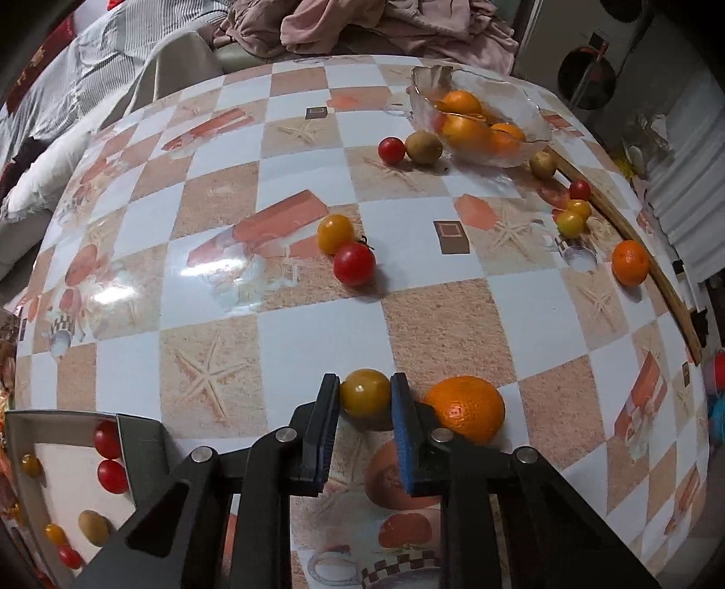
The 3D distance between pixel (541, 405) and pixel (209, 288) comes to 203 millimetres.
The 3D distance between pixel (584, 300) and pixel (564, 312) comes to 27 millimetres.
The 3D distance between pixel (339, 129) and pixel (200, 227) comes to 138 millimetres.
